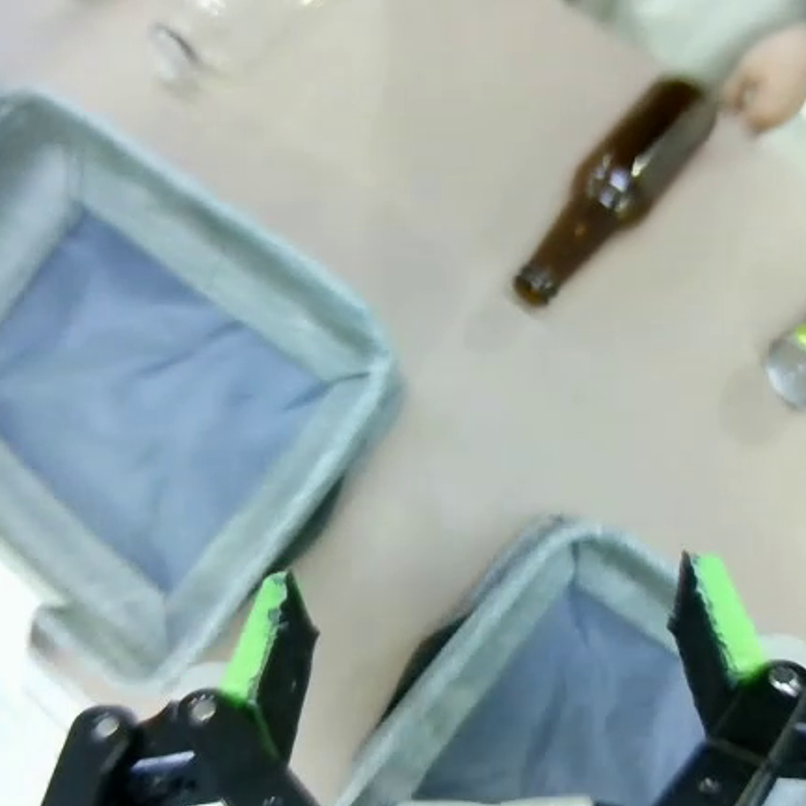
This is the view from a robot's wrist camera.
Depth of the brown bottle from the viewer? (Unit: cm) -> 39
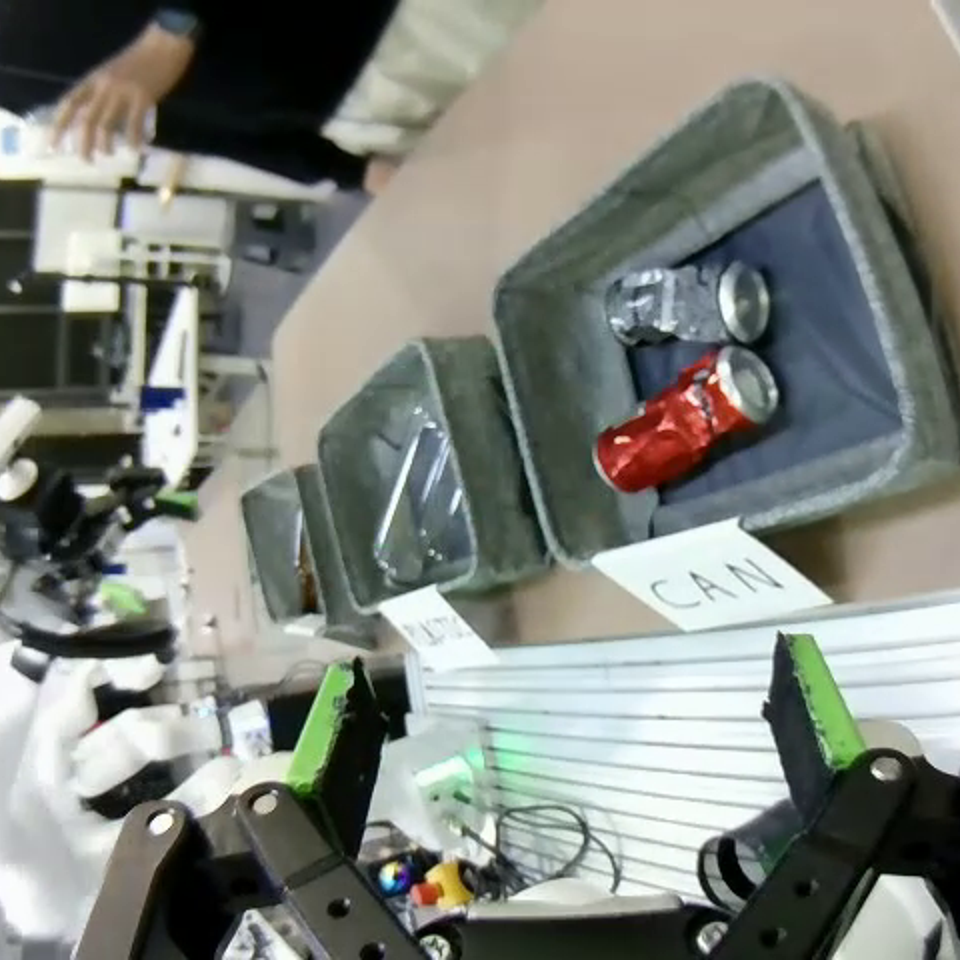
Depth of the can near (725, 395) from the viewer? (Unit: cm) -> 42
